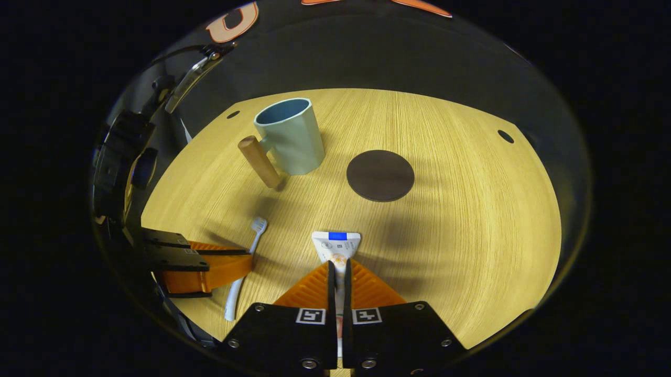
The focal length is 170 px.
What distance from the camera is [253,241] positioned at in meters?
0.181

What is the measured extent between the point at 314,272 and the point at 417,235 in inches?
4.51

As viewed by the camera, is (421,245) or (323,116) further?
(323,116)

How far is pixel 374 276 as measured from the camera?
0.111m

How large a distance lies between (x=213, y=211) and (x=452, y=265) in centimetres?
34.4

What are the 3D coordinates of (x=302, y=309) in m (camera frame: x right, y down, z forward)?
(-0.017, 0.068, 0.066)

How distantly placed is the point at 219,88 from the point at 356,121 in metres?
0.577

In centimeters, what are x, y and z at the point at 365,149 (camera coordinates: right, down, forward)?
(4.4, -7.4, 24.4)

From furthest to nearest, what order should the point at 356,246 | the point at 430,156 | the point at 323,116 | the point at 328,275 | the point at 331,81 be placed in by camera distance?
the point at 331,81
the point at 323,116
the point at 430,156
the point at 356,246
the point at 328,275

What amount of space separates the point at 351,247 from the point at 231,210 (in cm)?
18.8

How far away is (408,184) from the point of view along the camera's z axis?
0.194 meters

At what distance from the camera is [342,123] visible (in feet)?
0.957

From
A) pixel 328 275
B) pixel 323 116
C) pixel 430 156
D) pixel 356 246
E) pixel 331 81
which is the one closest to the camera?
pixel 328 275

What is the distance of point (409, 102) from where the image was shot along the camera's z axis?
0.317 meters

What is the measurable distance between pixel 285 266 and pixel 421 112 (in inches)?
15.49

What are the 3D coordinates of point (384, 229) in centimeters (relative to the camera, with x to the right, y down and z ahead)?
(5.1, 4.5, 17.2)

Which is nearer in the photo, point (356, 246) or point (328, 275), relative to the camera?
point (328, 275)

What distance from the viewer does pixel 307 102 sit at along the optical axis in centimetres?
16.8

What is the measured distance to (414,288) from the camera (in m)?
0.130

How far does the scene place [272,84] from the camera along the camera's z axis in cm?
42.2

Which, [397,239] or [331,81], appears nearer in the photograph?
[397,239]

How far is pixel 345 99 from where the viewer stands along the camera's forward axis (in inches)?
13.62

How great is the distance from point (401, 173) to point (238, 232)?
0.769ft
